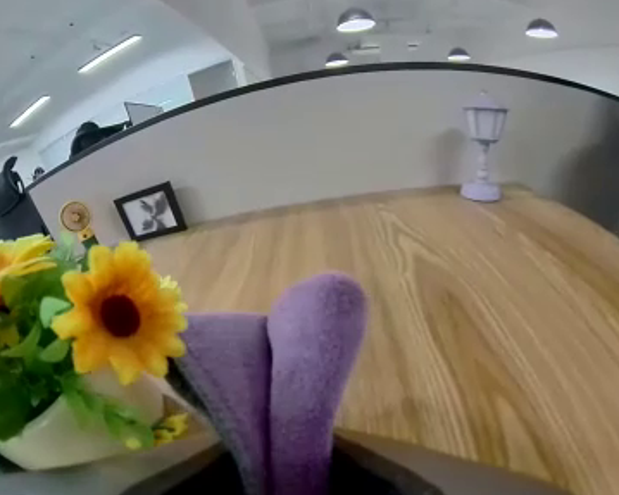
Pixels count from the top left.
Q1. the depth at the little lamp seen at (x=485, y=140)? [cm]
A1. I'd say 40.8 centimeters.

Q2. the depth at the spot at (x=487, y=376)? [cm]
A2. I'd say 14.5 centimeters.

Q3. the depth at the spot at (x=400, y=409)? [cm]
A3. I'd say 13.7 centimeters.

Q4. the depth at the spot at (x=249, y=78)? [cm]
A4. I'd say 440.4 centimeters.

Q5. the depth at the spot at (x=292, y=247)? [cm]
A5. I'd say 36.8 centimeters.

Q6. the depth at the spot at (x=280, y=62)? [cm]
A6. I'd say 530.4 centimeters.

